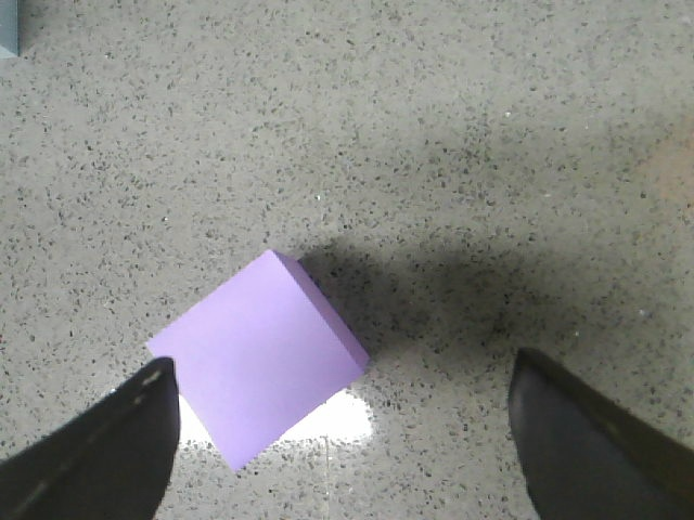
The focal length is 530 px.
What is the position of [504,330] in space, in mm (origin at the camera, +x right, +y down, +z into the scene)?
(76, 39, 252)

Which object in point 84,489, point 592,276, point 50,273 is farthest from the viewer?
point 50,273

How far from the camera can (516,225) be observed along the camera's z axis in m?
0.257

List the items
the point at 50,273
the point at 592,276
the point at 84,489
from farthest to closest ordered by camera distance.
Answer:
the point at 50,273
the point at 592,276
the point at 84,489

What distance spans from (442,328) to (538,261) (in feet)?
0.181

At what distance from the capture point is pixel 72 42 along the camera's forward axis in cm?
28.6

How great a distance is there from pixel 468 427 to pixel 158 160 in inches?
7.91

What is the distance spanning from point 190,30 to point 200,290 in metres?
0.136

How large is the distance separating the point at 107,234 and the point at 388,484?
7.26 inches

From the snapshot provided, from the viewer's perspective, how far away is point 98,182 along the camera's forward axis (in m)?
0.276

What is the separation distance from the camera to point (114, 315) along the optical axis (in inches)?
10.56

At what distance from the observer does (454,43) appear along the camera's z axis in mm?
269

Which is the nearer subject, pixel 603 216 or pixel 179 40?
pixel 603 216

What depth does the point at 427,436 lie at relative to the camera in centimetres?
25.0

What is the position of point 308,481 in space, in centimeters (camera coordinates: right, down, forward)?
(-1.7, 11.0, 25.2)

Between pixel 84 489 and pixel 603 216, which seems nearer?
pixel 84 489

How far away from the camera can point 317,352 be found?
0.198 meters

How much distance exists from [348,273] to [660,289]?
5.69 inches

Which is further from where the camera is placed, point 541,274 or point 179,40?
point 179,40

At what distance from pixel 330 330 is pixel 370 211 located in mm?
83

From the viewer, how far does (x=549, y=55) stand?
0.264 meters

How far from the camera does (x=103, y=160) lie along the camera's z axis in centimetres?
27.7

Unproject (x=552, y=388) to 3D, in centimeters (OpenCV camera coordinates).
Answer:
(3.7, 2.5, 9.6)
